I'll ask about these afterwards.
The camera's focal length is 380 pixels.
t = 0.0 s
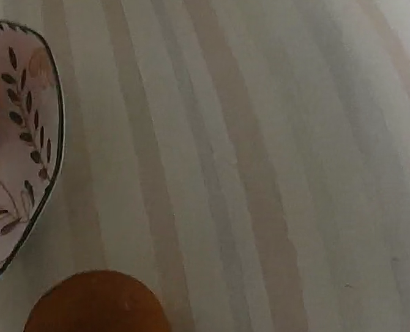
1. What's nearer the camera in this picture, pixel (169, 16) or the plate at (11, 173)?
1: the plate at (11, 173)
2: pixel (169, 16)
1
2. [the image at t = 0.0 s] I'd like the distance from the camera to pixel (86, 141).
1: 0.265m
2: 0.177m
2
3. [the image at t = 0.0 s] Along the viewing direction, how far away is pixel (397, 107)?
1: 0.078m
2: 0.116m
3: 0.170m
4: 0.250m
3
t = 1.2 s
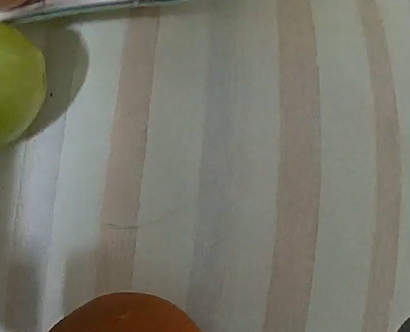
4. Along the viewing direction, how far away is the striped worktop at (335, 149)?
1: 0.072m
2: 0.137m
2
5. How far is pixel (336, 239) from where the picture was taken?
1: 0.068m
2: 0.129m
2
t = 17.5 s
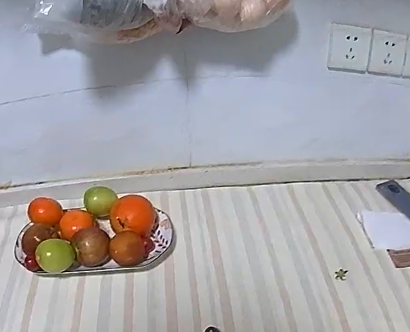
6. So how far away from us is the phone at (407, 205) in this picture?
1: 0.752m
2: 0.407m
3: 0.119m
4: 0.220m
1
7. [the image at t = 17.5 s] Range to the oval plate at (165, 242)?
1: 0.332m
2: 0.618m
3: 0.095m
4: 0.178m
2
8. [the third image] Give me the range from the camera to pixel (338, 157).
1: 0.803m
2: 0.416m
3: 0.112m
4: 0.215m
1
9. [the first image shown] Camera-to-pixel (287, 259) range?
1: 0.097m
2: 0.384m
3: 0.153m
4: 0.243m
3
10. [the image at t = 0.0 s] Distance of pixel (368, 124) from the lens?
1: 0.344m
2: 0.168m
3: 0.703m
2
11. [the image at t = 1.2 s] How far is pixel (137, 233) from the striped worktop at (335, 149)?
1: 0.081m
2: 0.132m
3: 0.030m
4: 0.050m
1
